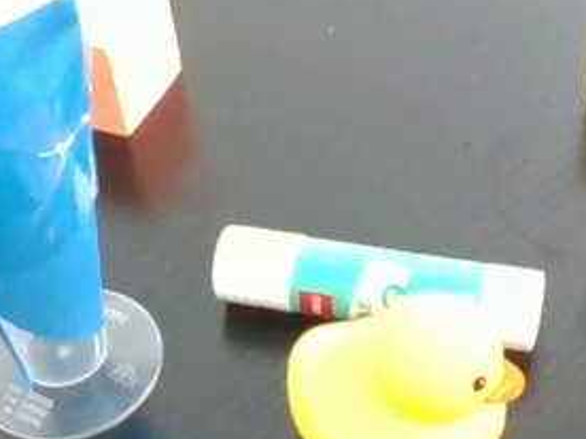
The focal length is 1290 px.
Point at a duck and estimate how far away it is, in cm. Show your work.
Position in the image: (402, 391)
Edges: (300, 433), (512, 364)
Size in the image = √((512 − 300)² + (433 − 364)²) = 223 px
Real size ≈ 5.3 cm
Depth = focal length × real size / size in the image = 1290 × 5.3 / 223 = 30.7 cm
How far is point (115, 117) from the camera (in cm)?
40.6
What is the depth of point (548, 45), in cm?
41.0
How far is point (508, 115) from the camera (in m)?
0.390
